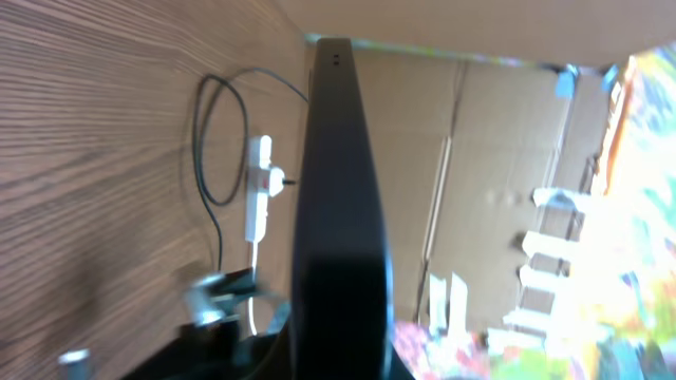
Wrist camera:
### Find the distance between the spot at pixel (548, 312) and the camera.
Approx. 42.1 in.

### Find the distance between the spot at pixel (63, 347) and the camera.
Approx. 10.7 in.

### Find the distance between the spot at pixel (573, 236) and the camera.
Approx. 40.1 in.

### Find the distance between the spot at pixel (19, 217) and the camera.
Approx. 8.8 in.

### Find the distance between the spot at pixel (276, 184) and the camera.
Approx. 25.3 in.

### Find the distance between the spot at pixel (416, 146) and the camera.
Approx. 39.8 in.

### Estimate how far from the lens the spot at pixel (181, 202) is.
Approx. 16.5 in.

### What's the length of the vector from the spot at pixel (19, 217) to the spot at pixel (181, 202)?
Approx. 7.7 in.

